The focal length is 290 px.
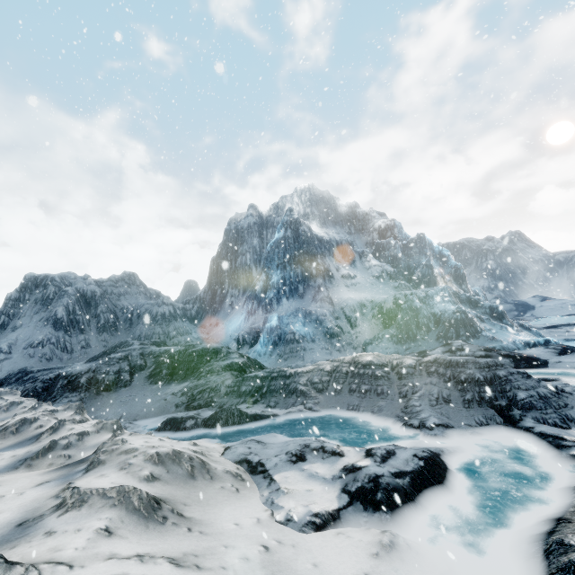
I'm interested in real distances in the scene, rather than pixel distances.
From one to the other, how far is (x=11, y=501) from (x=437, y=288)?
27.0 meters

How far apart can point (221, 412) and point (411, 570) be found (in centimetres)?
754

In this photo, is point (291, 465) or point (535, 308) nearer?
point (291, 465)

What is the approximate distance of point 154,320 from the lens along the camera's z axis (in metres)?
31.1

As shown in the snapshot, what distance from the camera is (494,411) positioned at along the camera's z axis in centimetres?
814

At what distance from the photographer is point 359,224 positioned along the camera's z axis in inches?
1976

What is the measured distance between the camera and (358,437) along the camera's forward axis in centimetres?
854

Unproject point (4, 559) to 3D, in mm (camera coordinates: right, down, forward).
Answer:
(-2652, 2542, 2689)

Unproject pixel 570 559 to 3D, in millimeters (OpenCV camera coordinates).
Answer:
(3284, 3159, 3342)

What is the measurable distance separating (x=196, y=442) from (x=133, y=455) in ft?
9.72

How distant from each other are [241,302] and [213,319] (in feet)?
17.3

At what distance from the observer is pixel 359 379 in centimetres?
1167

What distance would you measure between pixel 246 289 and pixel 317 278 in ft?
44.4

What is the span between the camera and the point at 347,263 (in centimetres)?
4044

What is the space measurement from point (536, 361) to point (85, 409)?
69.9 ft

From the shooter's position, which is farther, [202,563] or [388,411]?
[388,411]

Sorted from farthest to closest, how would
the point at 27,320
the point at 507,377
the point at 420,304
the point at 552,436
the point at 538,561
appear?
1. the point at 27,320
2. the point at 420,304
3. the point at 507,377
4. the point at 552,436
5. the point at 538,561

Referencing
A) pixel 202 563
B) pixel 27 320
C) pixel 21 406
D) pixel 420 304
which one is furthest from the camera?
pixel 27 320

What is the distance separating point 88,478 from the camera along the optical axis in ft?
16.7

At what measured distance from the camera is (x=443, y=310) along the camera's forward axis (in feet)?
76.6

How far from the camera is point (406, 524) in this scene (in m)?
4.59

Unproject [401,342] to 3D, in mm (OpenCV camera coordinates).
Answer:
(8981, 4366, 22719)
